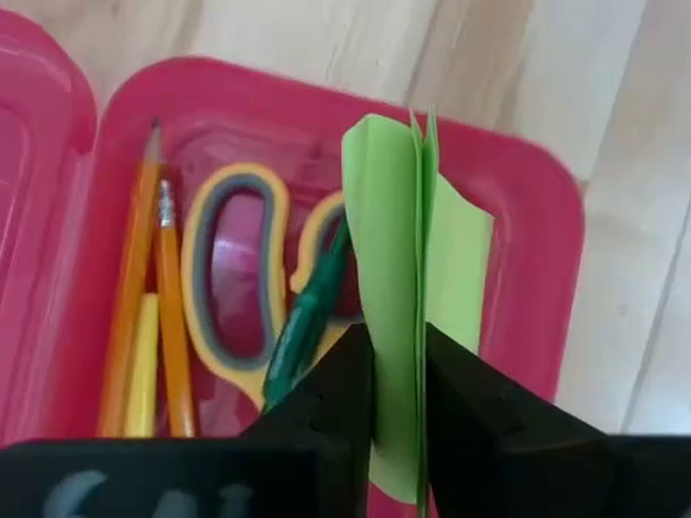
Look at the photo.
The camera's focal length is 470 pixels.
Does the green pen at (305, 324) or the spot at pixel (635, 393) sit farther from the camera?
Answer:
spot at pixel (635, 393)
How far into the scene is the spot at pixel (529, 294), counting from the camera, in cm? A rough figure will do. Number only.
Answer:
17
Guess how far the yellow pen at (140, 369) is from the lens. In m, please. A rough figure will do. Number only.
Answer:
0.14
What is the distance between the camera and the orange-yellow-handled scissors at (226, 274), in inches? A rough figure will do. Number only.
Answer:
6
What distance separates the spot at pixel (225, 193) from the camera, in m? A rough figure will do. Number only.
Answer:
0.15
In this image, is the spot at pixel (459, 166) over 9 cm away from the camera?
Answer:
Yep
